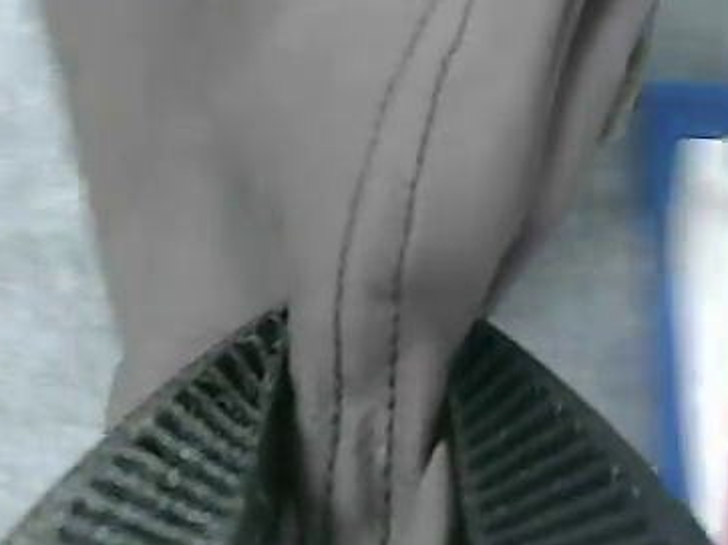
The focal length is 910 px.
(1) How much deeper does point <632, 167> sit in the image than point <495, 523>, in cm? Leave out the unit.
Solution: 14.0
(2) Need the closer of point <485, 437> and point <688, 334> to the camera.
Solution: point <485, 437>
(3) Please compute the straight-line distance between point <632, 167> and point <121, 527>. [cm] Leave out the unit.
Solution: 17.6
